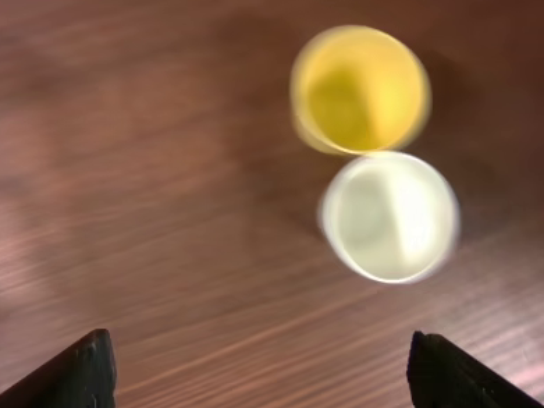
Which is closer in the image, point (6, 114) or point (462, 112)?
point (6, 114)

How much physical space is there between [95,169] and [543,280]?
36.0 centimetres

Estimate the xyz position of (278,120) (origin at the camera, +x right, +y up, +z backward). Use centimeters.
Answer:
(0.5, 6.4, -34.5)

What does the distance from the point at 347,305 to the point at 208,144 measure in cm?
16.2

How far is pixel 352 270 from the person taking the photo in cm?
34.8

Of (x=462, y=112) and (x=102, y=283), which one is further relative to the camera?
(x=462, y=112)

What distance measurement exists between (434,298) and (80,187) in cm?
28.3

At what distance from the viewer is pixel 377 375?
0.349 metres

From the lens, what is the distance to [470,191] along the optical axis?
1.171 ft

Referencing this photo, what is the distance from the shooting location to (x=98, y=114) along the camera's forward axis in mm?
333

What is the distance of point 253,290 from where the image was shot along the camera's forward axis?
1.121 ft

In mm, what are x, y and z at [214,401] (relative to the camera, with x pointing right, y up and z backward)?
(-42, -146, -339)

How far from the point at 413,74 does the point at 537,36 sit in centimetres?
17.8

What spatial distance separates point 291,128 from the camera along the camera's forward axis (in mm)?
345

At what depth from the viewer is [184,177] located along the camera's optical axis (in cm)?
33.8

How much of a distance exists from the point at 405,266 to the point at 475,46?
0.649ft

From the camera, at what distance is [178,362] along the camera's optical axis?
337mm

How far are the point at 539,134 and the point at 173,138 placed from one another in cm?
29.3

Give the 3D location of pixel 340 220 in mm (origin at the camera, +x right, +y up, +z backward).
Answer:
(52, -12, -344)

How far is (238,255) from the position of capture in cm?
34.1
